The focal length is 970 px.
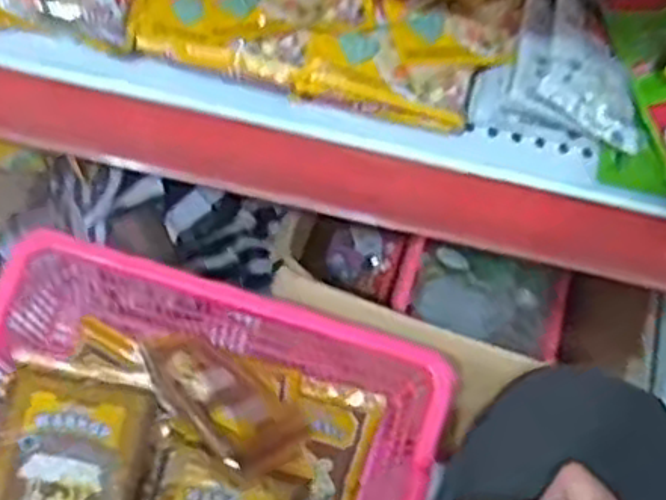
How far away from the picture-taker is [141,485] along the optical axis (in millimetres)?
587

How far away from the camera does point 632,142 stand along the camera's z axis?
0.501 m

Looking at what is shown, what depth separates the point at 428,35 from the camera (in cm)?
49.7

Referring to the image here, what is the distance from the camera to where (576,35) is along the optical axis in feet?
1.655

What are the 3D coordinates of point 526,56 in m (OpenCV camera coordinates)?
(0.097, -0.098, 0.501)

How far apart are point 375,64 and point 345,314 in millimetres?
250

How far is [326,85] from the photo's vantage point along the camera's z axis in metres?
0.484

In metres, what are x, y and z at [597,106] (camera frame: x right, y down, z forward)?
(0.130, -0.071, 0.491)

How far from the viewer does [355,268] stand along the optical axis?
0.862 meters

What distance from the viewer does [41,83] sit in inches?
20.60

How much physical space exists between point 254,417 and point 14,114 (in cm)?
23.0

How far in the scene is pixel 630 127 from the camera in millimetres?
505

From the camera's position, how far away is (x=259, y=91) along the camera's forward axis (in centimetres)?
51.6

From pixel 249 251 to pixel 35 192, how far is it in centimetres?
17.8

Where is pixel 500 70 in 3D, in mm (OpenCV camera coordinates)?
(86, -93, 509)
